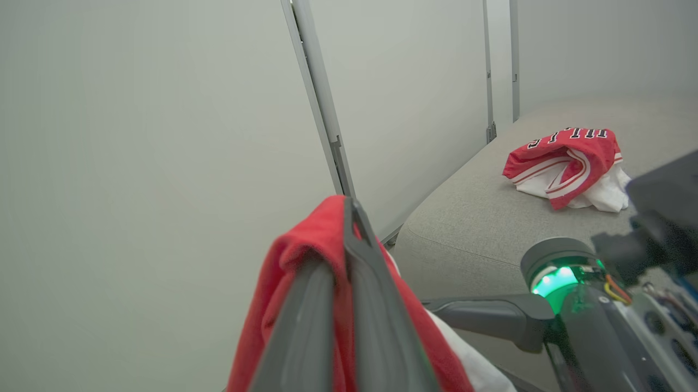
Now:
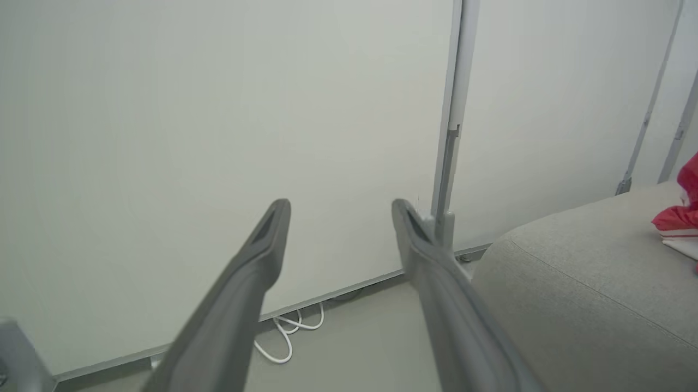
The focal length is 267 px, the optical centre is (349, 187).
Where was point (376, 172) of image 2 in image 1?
[274, 207]
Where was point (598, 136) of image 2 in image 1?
[457, 100]
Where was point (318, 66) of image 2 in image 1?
[165, 130]
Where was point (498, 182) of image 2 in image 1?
[391, 169]
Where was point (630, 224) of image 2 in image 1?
[492, 180]
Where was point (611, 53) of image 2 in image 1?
[443, 29]
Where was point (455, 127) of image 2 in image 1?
[335, 139]
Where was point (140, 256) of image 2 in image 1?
out of view
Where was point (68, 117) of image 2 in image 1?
out of view
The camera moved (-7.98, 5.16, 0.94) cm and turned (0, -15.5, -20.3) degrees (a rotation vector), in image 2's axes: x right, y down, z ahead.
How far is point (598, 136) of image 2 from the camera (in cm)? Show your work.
In image 1: (457, 100)
Lens distortion: too large to triangulate
Estimated depth ~ 103.6 cm
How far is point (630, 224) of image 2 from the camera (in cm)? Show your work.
In image 1: (492, 180)
Lens distortion: too large to triangulate
Estimated depth ~ 47.0 cm
